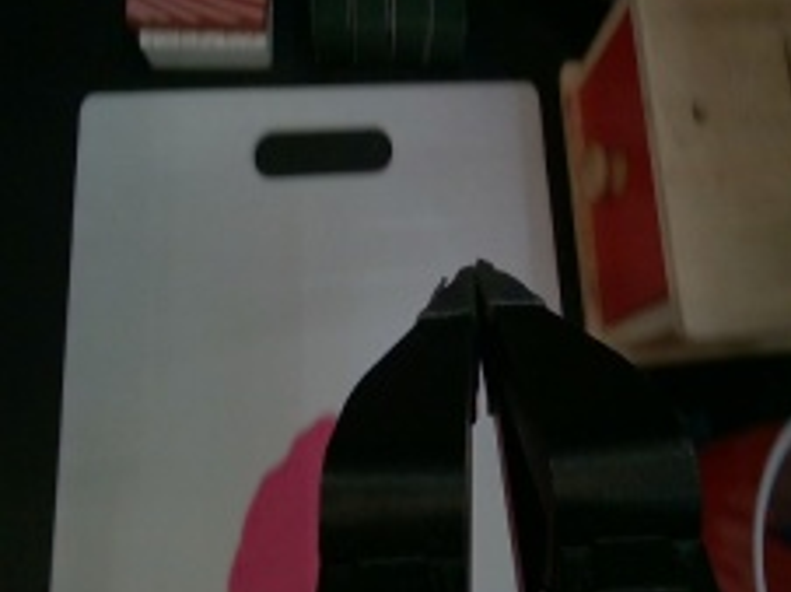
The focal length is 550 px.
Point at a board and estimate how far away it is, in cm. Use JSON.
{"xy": [211, 278], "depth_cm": 32.2}
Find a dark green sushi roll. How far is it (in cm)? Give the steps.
Location: (386, 5)
Edges: (309, 8), (467, 8)
Size in pixels = 467 - 309 = 158 px
True size ~ 10.1 cm
Distance = focal length * true size / size in pixels = 550 * 10.1 / 158 = 35.2 cm
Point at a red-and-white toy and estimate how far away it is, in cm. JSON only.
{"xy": [201, 5], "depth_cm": 33.3}
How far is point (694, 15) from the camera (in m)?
0.283
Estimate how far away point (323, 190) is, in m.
0.345
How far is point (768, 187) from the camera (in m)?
0.265
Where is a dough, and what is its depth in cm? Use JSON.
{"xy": [302, 537], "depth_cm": 29.8}
